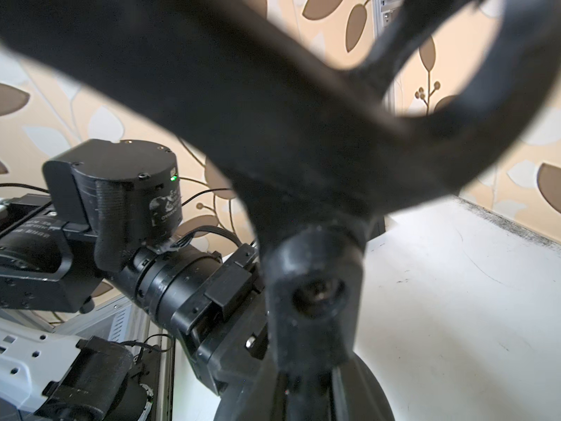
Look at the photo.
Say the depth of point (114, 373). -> 36.0 cm
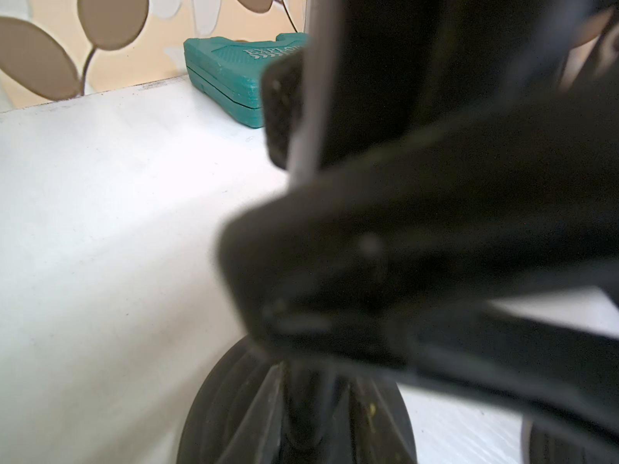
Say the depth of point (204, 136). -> 31.9 cm
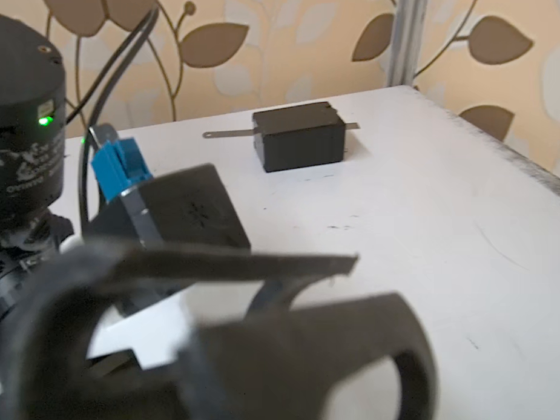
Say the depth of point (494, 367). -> 28.2 cm
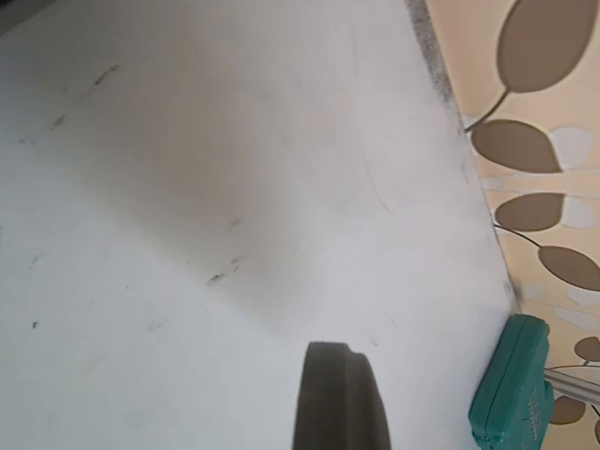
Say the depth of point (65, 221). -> 16.4 cm
